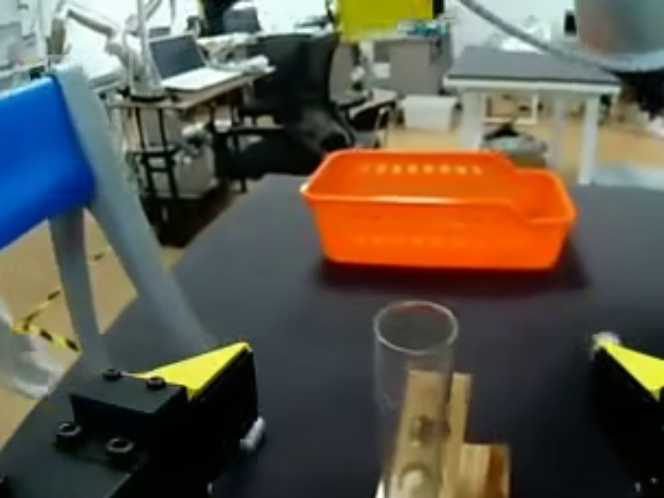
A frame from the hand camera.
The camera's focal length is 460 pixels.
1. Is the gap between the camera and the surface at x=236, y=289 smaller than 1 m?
yep
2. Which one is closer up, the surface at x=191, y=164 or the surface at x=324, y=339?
surface at x=324, y=339
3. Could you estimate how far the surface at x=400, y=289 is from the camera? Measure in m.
0.478
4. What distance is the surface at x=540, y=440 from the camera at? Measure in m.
0.289
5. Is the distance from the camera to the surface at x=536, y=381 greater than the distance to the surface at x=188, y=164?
nope
